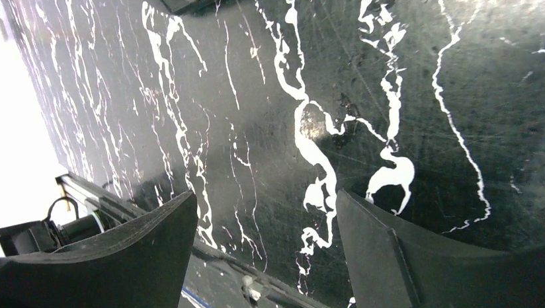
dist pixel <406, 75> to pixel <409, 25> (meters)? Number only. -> 0.019
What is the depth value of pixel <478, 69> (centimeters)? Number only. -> 10.0
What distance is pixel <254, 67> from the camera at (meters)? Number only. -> 0.170
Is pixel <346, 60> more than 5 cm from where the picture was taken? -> Yes
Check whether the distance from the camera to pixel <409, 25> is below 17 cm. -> Yes
